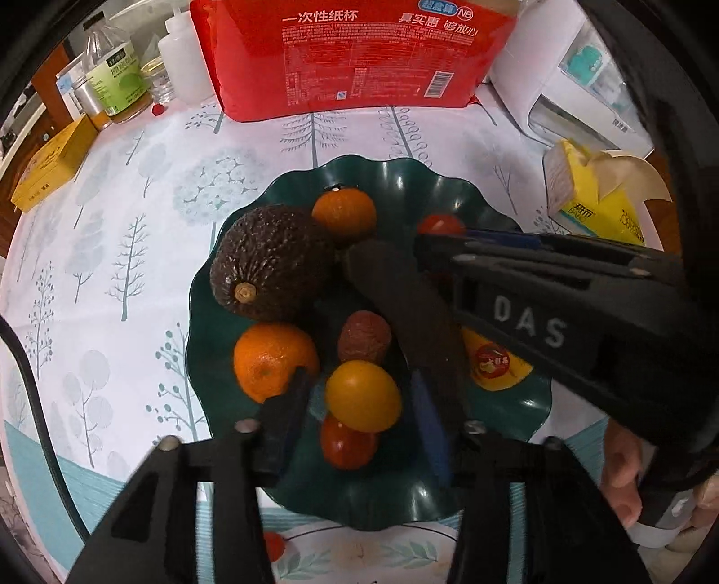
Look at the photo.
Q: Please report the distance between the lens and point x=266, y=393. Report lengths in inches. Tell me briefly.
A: 4.9 inches, roughly.
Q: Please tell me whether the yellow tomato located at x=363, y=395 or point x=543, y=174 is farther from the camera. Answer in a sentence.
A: I think point x=543, y=174.
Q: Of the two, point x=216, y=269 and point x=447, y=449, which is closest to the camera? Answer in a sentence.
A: Point x=447, y=449 is nearer the lens.
